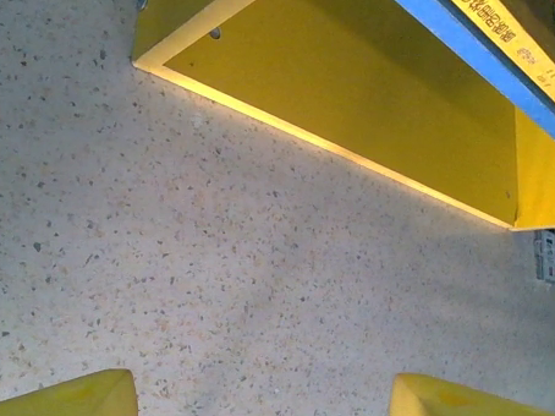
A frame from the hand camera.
On which side, left or right, of the fingers is the yellow book at 544,39?

Right.

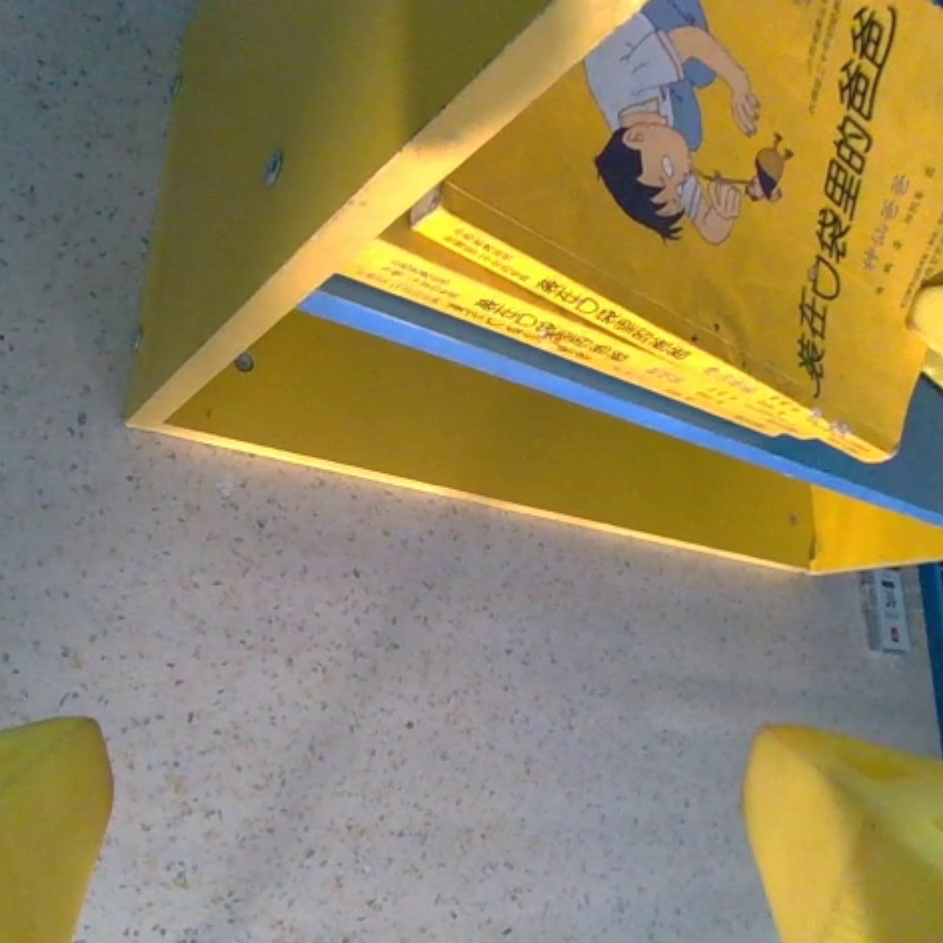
On which side, left or right, of the fingers is the yellow book at 740,190?

Right.

